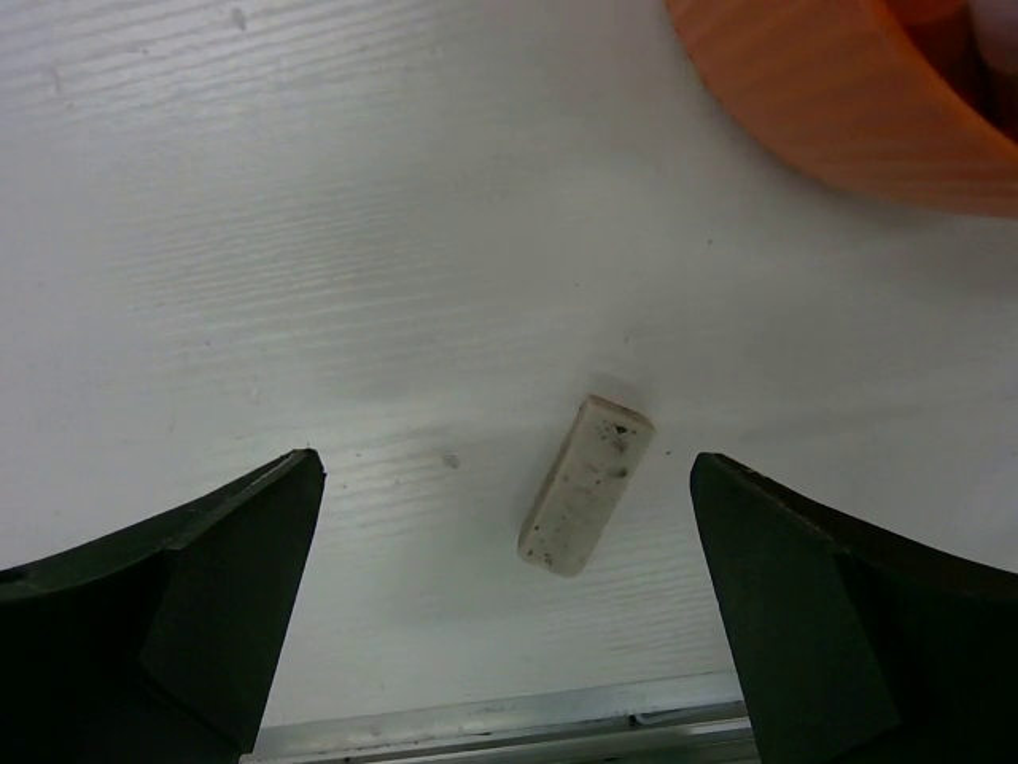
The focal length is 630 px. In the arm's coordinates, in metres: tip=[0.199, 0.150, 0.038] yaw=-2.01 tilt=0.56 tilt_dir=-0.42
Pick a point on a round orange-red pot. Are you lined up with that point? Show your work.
Round orange-red pot: pixel (845, 96)
Where the gripper would land: (507, 416)
Offset right in the image ~ 0.054 m
Offset up in the image ~ 0.076 m
Image right, in the arm's axes = (cos(yaw), sin(yaw)) = (cos(-2.01), sin(-2.01)) = (-0.425, -0.905)
Image up, in the arm's axes = (-sin(yaw), cos(yaw)) = (0.905, -0.425)
Move = offset right * image right + offset up * image up = 0.054 * (-0.425, -0.905) + 0.076 * (0.905, -0.425) = (0.046, -0.081) m
Goal = tip + move = (0.199, 0.150) + (0.046, -0.081) = (0.245, 0.069) m
Length of the move = sqrt(0.046**2 + (-0.081)**2) = 0.093 m
Lined up (within 0.02 m)? 0.093 >= 0.02, so no
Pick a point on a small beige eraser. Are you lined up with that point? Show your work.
Small beige eraser: pixel (584, 483)
Where the gripper would land: (507, 416)
Offset right in the image ~ 0.022 m
Offset up in the image ~ -0.016 m
Image right, in the arm's axes = (cos(yaw), sin(yaw)) = (cos(-2.01), sin(-2.01)) = (-0.425, -0.905)
Image up, in the arm's axes = (-sin(yaw), cos(yaw)) = (0.905, -0.425)
Move = offset right * image right + offset up * image up = 0.022 * (-0.425, -0.905) + (-0.016) * (0.905, -0.425) = (-0.024, -0.013) m
Goal = tip + move = (0.199, 0.150) + (-0.024, -0.013) = (0.175, 0.137) m
Length of the move = sqrt((-0.024)**2 + (-0.013)**2) = 0.027 m
Lined up (within 0.02 m)? 0.027 >= 0.02, so no
